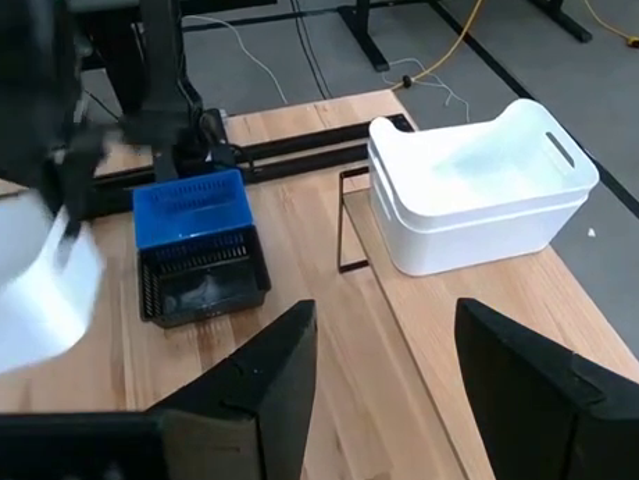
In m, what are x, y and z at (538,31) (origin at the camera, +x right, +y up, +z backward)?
(1.463, 1.395, -2.907)

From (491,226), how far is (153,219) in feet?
1.52

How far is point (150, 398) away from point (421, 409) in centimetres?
31.8

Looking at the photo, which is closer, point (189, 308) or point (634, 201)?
point (189, 308)

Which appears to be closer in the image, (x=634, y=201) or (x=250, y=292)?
(x=250, y=292)

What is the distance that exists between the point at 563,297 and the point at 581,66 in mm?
2795

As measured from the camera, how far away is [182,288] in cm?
63.3

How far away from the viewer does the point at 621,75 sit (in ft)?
8.37

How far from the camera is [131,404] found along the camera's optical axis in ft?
1.77

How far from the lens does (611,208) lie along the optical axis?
189.6 cm

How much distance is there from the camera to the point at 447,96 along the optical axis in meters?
2.41

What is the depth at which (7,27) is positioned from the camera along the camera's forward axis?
28.5 centimetres

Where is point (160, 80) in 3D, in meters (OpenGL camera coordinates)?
(-0.204, 0.207, -0.599)

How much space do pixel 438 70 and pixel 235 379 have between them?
2789 millimetres

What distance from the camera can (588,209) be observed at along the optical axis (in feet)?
6.21

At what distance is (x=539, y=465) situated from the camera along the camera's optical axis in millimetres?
67

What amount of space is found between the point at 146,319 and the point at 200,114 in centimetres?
30.3

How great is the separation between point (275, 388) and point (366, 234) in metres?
0.44

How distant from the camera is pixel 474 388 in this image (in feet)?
0.30

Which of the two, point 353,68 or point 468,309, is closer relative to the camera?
point 468,309

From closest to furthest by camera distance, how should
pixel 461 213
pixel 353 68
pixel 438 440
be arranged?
1. pixel 461 213
2. pixel 438 440
3. pixel 353 68

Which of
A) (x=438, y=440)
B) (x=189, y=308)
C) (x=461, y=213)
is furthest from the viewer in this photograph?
(x=189, y=308)

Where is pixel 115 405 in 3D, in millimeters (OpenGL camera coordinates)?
(-234, -191, -538)
